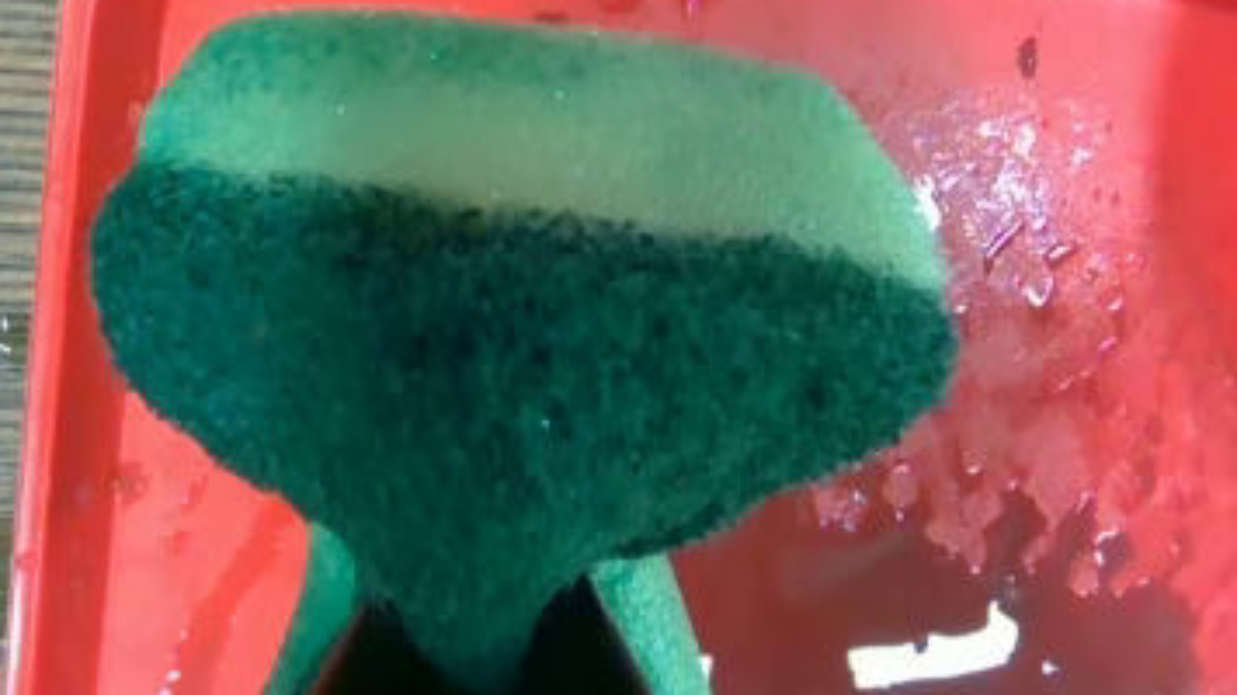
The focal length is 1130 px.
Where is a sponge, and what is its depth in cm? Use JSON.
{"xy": [522, 265], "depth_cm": 7.0}
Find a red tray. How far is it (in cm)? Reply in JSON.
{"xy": [1099, 43], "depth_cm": 21.2}
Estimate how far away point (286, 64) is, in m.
0.075
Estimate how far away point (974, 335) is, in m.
0.220
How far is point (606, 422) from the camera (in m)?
0.072
